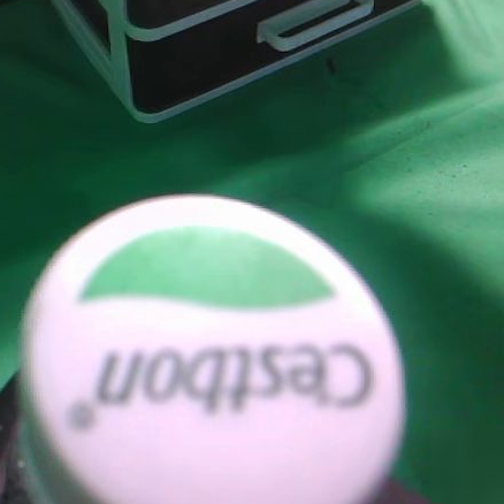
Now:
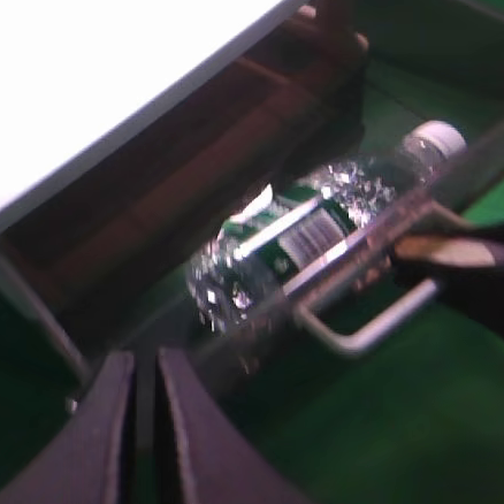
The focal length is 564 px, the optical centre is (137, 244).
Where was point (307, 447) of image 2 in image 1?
[334, 169]
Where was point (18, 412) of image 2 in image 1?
[51, 98]
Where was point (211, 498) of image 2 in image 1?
on the gripper
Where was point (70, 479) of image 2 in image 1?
on the gripper
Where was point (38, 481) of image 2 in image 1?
on the gripper
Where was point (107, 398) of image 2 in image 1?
on the gripper
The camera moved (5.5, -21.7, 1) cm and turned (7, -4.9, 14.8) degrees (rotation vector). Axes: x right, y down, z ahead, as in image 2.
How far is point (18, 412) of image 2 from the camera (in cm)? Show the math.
Match in image 1: (51, 98)
Lens distortion: small
With the camera's turn undone = (51, 98) rotated by (-7, 4.9, -14.8) degrees = (76, 190)
Shift in y = 190 - 412 = -222 px
Pixels from centre = 190 - 244 = -54 px
Depth = (focal length × move down - pixels from centre × move ahead) / shift = (564 × (-21.7) - (-54) × 1) / (-222) = (-12238.8 - (-54)) / (-222) = -12184.8 / (-222) = 54.9 cm
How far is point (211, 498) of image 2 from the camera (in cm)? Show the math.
Match in image 1: it moves with the camera, so can't triangulate
Estimated depth ≈ 6.8 cm
